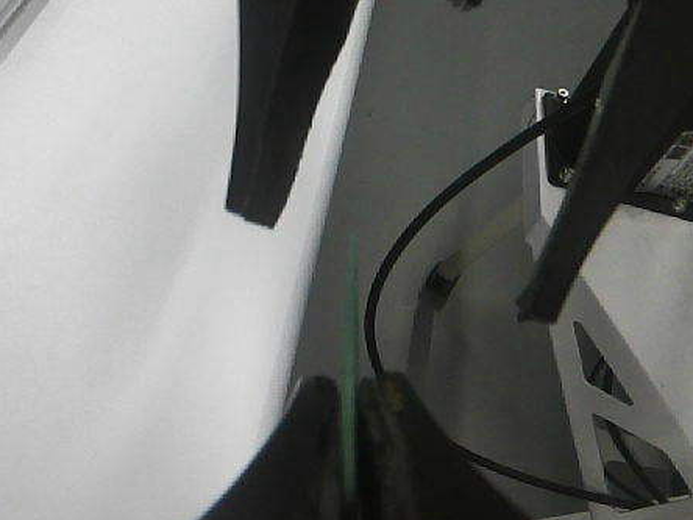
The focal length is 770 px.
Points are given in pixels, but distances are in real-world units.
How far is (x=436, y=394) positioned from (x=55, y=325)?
3.148 ft

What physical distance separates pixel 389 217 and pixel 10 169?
1077mm

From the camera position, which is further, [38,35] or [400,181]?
[400,181]

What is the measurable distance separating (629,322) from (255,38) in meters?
0.335

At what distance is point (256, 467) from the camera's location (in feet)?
0.281

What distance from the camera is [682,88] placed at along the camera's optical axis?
0.148 meters

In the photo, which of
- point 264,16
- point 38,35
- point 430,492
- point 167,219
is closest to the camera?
point 430,492

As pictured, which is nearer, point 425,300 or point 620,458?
point 620,458

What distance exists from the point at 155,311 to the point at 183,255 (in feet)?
0.108

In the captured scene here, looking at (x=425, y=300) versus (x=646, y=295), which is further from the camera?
(x=425, y=300)

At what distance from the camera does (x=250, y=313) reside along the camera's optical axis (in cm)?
33.8

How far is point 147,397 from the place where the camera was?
0.302 meters

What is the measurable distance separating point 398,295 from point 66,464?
104.8 centimetres

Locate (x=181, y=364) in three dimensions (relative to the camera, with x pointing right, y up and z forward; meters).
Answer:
(-0.067, -0.043, 0.315)

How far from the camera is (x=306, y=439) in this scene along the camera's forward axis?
0.091 m

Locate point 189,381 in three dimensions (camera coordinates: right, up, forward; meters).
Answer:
(-0.063, -0.049, 0.311)

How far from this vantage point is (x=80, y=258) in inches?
13.08

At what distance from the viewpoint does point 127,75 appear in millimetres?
407

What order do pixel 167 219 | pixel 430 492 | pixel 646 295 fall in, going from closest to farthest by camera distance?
pixel 430 492 → pixel 167 219 → pixel 646 295

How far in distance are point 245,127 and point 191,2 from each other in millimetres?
318

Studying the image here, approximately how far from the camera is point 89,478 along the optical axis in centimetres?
27.8

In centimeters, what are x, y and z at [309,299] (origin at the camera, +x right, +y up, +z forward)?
(-1.7, -1.8, 36.1)

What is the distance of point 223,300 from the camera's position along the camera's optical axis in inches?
13.33
